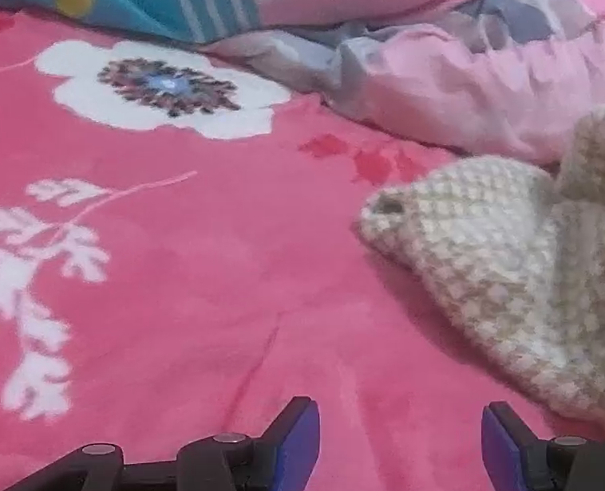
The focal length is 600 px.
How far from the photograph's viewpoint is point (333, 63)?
582 millimetres

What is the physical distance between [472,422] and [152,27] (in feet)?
1.650

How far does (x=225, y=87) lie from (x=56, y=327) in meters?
0.371

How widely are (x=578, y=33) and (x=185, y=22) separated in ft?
1.645

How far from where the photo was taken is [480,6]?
660mm

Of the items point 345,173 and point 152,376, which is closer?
point 152,376

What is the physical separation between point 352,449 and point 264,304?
0.287 feet

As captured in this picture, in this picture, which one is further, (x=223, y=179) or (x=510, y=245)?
(x=223, y=179)

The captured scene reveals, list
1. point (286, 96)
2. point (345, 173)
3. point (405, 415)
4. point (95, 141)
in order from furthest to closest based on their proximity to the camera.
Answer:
point (286, 96), point (345, 173), point (95, 141), point (405, 415)

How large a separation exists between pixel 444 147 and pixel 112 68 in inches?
12.80

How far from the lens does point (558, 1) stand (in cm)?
68.5

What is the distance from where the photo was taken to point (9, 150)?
0.320m

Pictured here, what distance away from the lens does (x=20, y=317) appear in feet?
0.687

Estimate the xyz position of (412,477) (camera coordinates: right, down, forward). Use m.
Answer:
(0.038, 0.085, 0.204)

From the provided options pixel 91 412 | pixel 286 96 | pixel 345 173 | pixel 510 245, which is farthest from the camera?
pixel 286 96

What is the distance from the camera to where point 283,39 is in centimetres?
58.7

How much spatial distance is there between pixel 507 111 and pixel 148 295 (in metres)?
0.438

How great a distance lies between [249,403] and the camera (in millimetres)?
214

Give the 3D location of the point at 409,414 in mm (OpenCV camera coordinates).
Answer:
(43, 70, 236)

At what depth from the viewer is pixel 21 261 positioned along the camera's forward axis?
0.238m

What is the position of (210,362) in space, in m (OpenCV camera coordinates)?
(-0.036, 0.044, 0.226)

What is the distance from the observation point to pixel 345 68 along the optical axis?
1.886 feet

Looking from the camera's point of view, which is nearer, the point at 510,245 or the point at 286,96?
the point at 510,245
